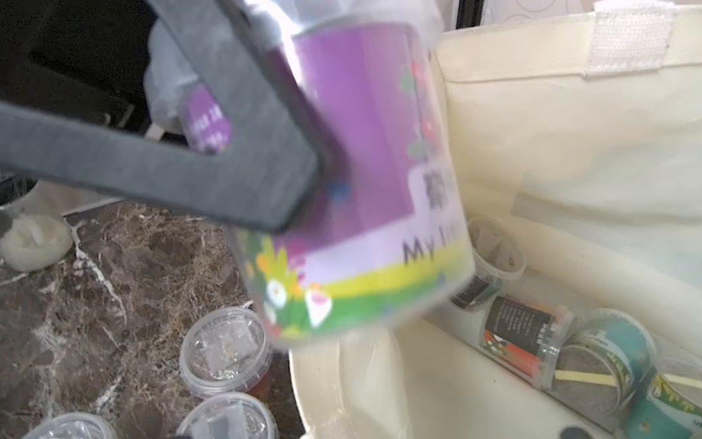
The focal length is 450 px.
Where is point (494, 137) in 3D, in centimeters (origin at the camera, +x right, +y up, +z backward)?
(9.2, 4.9, -28.0)

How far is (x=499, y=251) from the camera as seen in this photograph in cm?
42.1

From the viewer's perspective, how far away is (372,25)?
0.254 feet

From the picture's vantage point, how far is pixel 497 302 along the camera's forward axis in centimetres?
39.7

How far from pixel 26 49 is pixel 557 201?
342 mm

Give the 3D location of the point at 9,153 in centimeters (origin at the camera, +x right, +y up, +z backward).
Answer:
(-5.3, 1.0, -7.2)

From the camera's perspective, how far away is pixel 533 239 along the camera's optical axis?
416mm

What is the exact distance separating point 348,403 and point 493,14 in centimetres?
67.1

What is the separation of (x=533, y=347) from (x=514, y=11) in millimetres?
513

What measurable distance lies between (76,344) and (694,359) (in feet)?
1.770

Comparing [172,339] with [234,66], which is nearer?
[234,66]

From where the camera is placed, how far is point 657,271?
368 mm

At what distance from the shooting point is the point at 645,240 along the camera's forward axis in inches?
14.06

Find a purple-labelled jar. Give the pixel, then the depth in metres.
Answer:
(363, 133), 0.077 metres

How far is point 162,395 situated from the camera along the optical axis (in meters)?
0.403

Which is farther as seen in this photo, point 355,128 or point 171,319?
point 171,319

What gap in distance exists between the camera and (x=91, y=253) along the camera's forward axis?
1.709ft

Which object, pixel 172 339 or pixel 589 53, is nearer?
pixel 589 53
